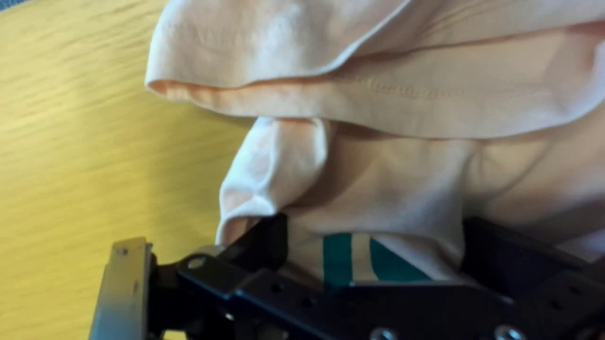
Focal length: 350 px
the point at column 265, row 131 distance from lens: 13.6 centimetres.
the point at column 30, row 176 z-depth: 15.6 centimetres.
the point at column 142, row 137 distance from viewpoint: 14.9 centimetres.
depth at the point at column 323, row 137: 13.2 centimetres.
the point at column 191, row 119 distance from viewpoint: 14.6 centimetres.
